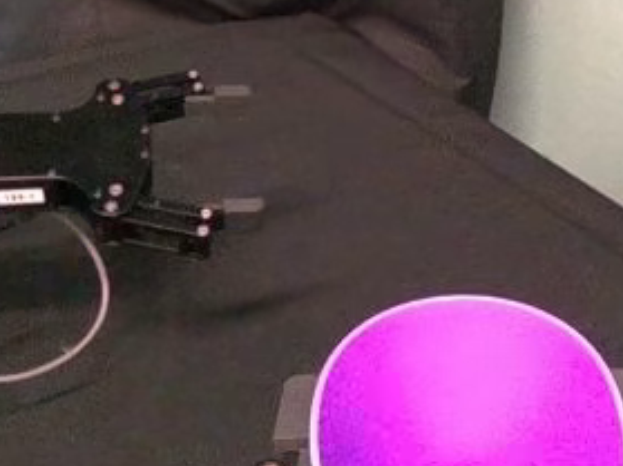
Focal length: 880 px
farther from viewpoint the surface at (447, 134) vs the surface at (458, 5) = The surface at (458, 5)
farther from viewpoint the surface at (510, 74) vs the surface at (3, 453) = The surface at (510, 74)
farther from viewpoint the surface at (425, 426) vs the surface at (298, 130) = The surface at (298, 130)
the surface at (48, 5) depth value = 799 millimeters
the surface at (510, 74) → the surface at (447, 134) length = 476 millimeters
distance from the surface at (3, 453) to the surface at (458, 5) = 618 millimeters
